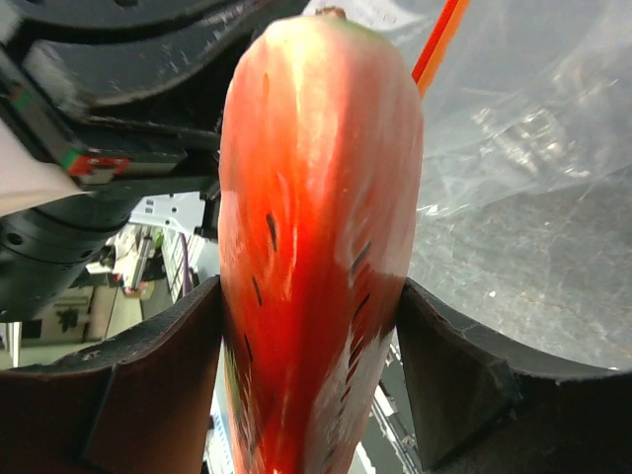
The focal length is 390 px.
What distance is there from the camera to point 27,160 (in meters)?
0.107

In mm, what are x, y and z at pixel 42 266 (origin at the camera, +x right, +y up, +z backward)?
(-119, -12, -166)

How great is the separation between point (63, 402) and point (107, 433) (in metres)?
0.015

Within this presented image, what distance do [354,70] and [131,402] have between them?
78mm

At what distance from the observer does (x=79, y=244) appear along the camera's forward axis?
166 millimetres

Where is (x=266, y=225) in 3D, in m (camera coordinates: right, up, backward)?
(-0.012, 0.003, -0.089)

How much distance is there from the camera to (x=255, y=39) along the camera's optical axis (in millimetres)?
163

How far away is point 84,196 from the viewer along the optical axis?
148 millimetres

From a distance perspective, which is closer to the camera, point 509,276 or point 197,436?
point 197,436

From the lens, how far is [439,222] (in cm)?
38.0

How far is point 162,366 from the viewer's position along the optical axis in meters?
0.084

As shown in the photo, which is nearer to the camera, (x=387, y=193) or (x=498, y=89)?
(x=387, y=193)

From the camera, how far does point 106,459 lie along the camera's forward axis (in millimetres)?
66

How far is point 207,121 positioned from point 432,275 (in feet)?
0.934

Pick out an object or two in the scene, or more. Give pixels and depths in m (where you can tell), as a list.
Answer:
- red watermelon wedge (316,197): 0.082 m
- zipper (439,39)

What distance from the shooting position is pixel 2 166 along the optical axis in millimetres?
102

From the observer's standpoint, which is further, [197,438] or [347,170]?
[197,438]

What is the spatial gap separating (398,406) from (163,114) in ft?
1.228
